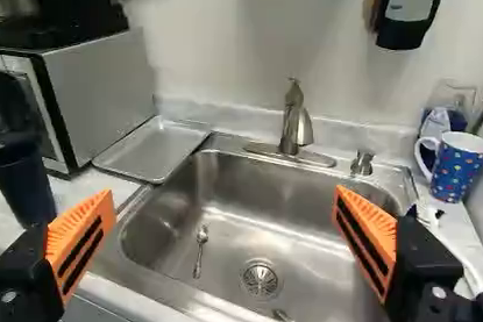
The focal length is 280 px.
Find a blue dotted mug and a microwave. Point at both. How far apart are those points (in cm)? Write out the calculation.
Blue dotted mug: pixel (461, 167), depth: about 56.1 cm
Microwave: pixel (104, 98), depth: about 74.4 cm
Difference in the image plane: about 82.1 cm
Depth difference = 74.4 - 56.1 = 18.3 cm
Distance = sqrt(difference in the image plane^2 + depth difference^2) = sqrt(82.1^2 + 18.3^2) = 84.1 cm
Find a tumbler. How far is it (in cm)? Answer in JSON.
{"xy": [22, 185], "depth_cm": 50.5}
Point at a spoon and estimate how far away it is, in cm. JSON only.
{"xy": [200, 250], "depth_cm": 75.1}
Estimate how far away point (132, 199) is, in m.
0.639
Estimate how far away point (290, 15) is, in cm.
70.6
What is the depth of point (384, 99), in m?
0.714
